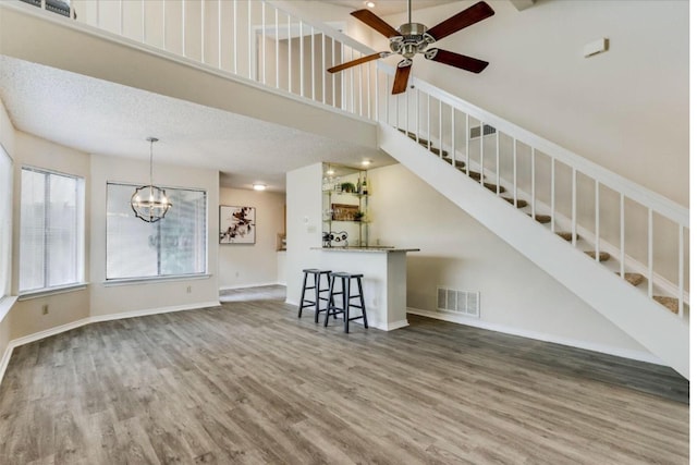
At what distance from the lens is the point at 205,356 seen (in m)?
3.64

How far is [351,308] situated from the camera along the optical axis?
17.4 ft

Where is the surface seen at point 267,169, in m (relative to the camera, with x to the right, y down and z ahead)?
(-1.47, -1.15, 6.22)

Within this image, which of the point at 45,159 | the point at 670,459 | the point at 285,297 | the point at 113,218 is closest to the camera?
the point at 670,459

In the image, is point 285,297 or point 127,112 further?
point 285,297

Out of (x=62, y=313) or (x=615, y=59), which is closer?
(x=615, y=59)

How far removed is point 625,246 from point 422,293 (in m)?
2.76

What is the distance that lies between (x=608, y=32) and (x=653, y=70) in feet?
2.13

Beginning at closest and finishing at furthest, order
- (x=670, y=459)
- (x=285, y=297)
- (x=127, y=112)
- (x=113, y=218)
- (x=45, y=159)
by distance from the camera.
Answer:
(x=670, y=459) < (x=127, y=112) < (x=45, y=159) < (x=113, y=218) < (x=285, y=297)

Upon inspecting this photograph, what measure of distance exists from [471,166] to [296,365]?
11.4 ft

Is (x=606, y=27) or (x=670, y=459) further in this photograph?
(x=606, y=27)

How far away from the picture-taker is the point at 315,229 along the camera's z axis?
591cm

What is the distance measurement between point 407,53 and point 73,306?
540 cm

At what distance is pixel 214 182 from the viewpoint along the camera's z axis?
6.35m

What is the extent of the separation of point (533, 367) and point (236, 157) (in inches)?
186

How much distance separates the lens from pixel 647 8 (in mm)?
3389

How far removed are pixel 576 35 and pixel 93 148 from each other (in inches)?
250

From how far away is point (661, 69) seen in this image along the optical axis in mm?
3340

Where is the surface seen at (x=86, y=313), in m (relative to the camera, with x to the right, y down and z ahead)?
(-3.86, 1.19, 5.04)

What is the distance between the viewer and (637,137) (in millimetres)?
3484

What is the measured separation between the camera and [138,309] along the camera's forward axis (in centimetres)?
552

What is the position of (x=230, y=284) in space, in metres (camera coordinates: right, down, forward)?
(-2.89, 1.28, 8.39)

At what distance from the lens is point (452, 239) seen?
204 inches
